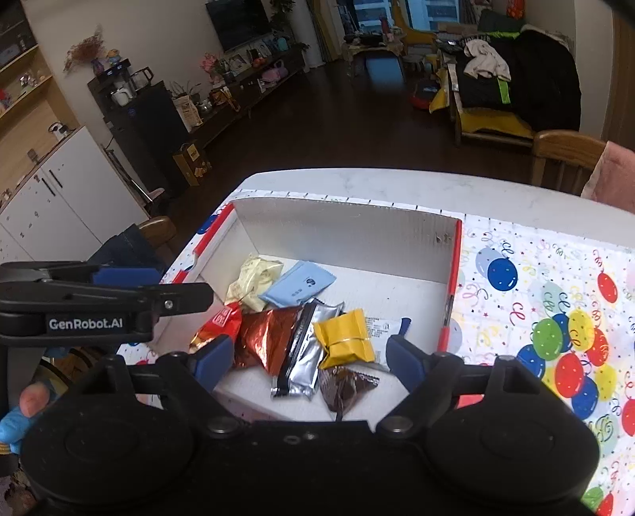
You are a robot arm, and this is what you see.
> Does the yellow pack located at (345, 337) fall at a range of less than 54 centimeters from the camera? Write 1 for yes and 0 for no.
1
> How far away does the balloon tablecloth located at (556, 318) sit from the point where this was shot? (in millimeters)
261 millimeters
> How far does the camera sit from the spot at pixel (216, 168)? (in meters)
2.291 meters
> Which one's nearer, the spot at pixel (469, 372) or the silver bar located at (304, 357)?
The spot at pixel (469, 372)
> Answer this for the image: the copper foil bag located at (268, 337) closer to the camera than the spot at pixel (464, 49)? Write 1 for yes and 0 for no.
1
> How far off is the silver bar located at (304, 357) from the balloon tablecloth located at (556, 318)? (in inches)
12.0 inches
